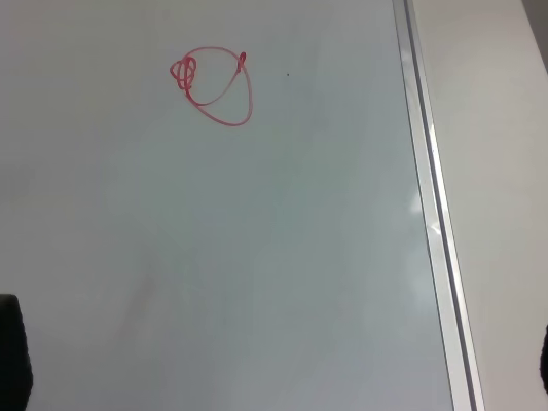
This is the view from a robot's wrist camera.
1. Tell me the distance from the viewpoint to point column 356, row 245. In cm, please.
Around 44.2 cm.
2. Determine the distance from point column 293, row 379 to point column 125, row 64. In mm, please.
Approximately 308 mm.
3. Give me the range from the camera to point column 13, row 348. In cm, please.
It's 11.2 cm away.
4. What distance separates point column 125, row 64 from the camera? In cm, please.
It's 53.5 cm away.
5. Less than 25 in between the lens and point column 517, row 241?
yes
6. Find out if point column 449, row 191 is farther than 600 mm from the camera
no
